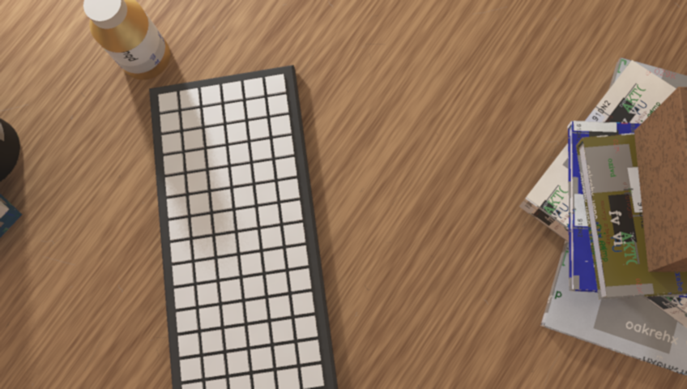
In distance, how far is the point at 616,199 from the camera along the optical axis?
1.641 feet

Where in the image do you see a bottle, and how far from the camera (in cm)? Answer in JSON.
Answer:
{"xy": [128, 36], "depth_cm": 56.6}

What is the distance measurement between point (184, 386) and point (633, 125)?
40.2 cm

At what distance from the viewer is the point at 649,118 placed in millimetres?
480

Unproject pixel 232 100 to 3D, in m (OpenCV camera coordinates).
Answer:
(-0.096, -0.082, 0.605)

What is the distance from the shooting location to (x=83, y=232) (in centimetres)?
60.4

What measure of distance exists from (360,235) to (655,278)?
0.743 ft

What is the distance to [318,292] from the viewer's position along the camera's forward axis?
56.2cm

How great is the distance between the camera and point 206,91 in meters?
0.608

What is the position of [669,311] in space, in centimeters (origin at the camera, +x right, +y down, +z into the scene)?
(24.8, 8.9, 53.2)

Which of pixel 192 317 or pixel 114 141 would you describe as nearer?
pixel 192 317

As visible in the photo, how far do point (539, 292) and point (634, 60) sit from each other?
0.718ft

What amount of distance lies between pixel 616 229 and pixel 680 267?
0.164 ft

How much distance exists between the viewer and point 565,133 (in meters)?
0.592

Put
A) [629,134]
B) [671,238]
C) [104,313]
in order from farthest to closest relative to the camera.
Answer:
1. [104,313]
2. [629,134]
3. [671,238]

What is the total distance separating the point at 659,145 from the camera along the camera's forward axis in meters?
0.461

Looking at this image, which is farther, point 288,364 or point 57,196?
point 57,196

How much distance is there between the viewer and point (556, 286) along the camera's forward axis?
552 millimetres

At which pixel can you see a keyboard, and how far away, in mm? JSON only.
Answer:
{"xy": [240, 235], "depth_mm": 575}
